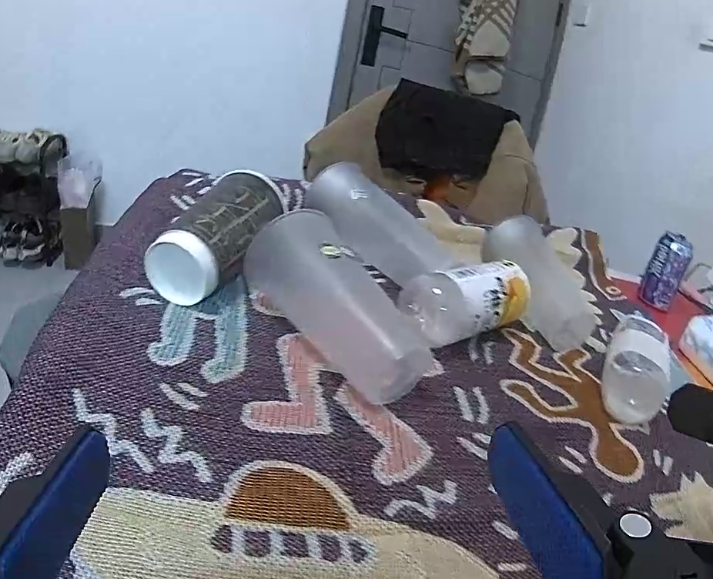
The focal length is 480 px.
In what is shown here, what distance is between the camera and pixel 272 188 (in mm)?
446

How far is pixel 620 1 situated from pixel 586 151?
60.1cm

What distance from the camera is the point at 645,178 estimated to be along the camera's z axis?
124.5cm

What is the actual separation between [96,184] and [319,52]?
39.89 inches

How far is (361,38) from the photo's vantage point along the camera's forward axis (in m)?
1.596

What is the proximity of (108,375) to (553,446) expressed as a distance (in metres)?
0.325

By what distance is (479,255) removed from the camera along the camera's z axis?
23.60 inches

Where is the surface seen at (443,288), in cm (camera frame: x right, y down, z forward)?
(7.1, -0.1, 38.4)

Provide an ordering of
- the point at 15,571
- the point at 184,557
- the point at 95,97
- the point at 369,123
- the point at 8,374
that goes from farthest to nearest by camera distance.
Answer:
the point at 95,97 > the point at 369,123 > the point at 8,374 > the point at 184,557 > the point at 15,571

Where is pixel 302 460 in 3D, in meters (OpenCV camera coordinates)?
(-0.030, 0.103, 0.270)

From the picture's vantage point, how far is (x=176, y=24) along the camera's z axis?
1.455m

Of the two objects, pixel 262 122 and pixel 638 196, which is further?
pixel 262 122

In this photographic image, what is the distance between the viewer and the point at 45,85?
144.6cm

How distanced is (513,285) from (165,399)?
1.032 ft

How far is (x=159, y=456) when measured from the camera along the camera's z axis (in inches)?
9.58

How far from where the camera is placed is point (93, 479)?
92 millimetres

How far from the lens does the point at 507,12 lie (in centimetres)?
146.2

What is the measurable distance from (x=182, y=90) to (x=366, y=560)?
1.764m

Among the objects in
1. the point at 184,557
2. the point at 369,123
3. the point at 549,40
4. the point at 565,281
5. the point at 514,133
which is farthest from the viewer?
the point at 549,40

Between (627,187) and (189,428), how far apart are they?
1514 millimetres

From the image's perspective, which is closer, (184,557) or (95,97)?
(184,557)

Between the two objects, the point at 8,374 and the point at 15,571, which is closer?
the point at 15,571

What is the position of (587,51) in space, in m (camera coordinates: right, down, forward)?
(0.921, -0.906, 1.506)
